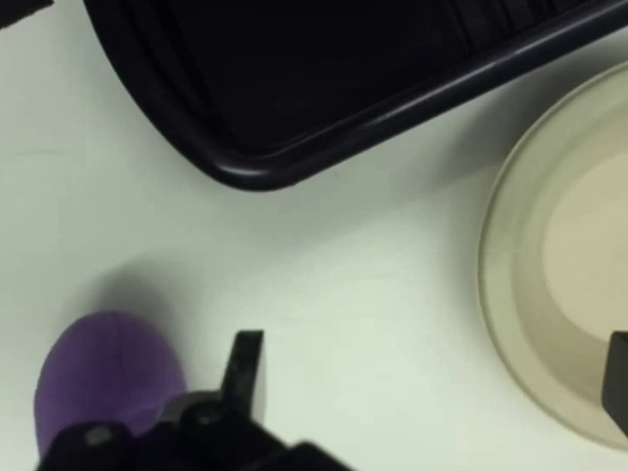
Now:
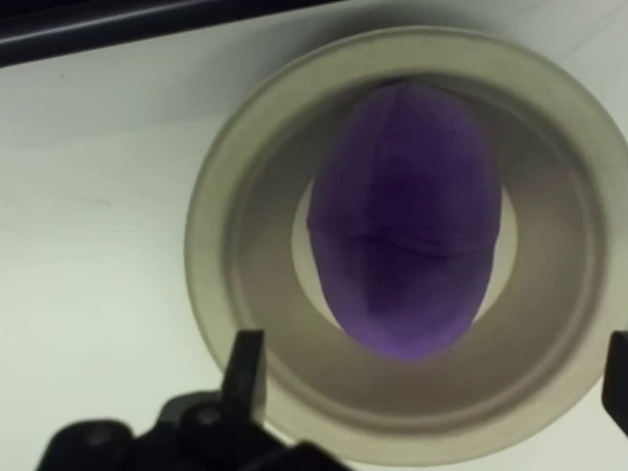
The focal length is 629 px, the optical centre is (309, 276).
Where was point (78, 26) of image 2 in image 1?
[380, 121]
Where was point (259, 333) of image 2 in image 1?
on the gripper
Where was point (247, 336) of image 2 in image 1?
on the gripper
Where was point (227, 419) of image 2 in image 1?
on the gripper
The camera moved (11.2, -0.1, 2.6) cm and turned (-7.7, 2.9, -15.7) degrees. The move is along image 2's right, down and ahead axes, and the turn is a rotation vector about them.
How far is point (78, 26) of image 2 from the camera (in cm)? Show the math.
In image 1: (380, 121)
Lens distortion: small
Corrected for the turn = (380, 121) rotated by (7.7, -2.9, 15.7) degrees = (403, 52)
Parallax in x = 403 - 78 = 325 px
Pixels from centre = 403 - 309 = 94 px
Depth = (focal length · move right - pixels from centre · move ahead) / parallax = (629 · 11.2 - 94 · 2.6) / 325 = (7044.8 - 244.4) / 325 = 6800.4 / 325 = 20.9 cm
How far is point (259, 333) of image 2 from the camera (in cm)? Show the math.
In image 1: it moves with the camera, so can't triangulate
Depth by eye ≈ 15.2 cm
